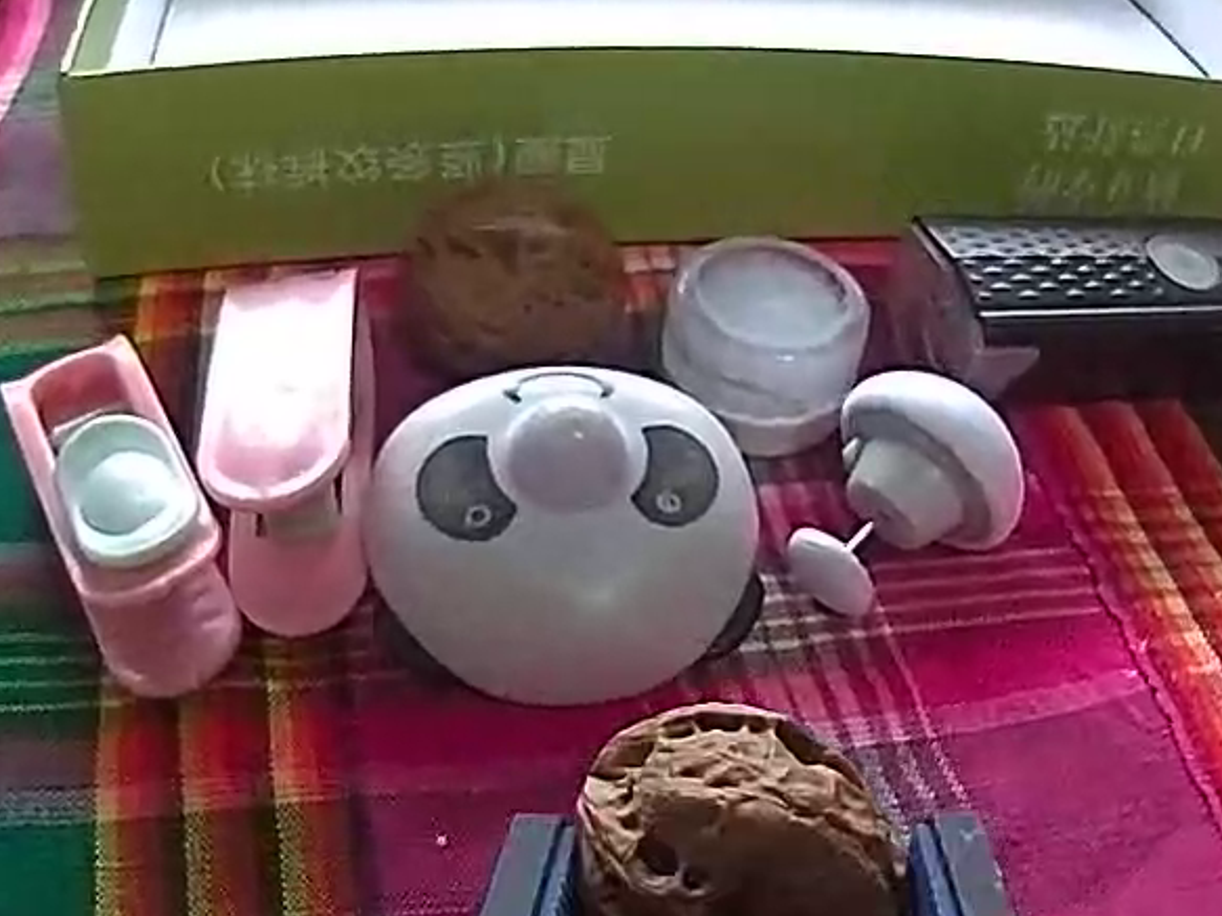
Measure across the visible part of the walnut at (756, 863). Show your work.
Actual span ~ 2.8 cm
Edge pixels: (581, 863), (902, 863)
Apparent span = 902 - 581 = 321 px
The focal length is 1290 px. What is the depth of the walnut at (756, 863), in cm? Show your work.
Distance = focal length * actual span / apparent span = 1290 * 2.8 / 321 = 11.3 cm
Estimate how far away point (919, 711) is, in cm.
15.2
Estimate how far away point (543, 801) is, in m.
0.14
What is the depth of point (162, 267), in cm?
18.2
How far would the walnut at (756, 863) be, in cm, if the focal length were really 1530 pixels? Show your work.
Distance = focal length * actual span / apparent span = 1530 * 2.8 / 321 = 13.3 cm
